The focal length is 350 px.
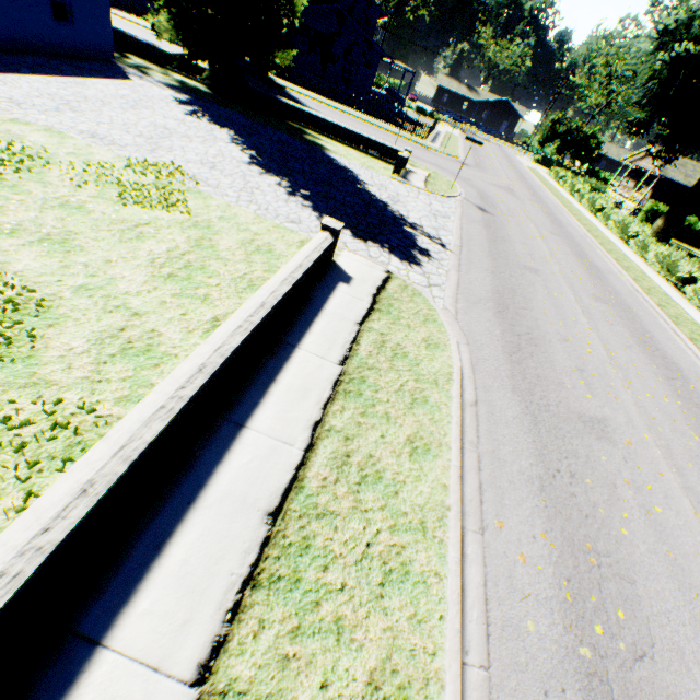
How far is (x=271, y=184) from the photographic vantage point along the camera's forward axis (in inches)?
447

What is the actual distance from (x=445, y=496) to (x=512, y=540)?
1.01 m

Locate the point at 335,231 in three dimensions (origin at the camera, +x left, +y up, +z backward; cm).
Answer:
(33, 263, -776)

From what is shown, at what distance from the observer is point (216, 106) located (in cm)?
1680

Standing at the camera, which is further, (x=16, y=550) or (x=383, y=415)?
(x=383, y=415)

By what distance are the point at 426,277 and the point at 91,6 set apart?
19552mm

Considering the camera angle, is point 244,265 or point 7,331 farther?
point 244,265

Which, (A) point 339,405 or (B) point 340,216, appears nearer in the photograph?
(A) point 339,405

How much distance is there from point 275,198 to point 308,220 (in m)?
1.41

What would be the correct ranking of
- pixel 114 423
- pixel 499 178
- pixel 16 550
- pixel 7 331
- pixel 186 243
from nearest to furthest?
1. pixel 16 550
2. pixel 114 423
3. pixel 7 331
4. pixel 186 243
5. pixel 499 178

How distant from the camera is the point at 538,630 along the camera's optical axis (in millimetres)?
3789

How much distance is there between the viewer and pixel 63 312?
494cm

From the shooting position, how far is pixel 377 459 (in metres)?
4.63

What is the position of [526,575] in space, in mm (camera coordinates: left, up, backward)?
(-2123, -2715, -4207)

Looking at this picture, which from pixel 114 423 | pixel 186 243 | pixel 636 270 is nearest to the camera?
pixel 114 423

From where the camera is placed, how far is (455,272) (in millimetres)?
10586

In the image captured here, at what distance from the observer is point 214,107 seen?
16562mm

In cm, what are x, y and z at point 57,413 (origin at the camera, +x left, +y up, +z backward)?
(324, -71, -388)

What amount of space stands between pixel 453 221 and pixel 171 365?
13324 millimetres

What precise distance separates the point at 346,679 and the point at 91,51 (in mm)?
24188

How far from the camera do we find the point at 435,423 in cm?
546

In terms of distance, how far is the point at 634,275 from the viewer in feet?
58.4

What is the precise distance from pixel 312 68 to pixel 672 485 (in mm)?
42705
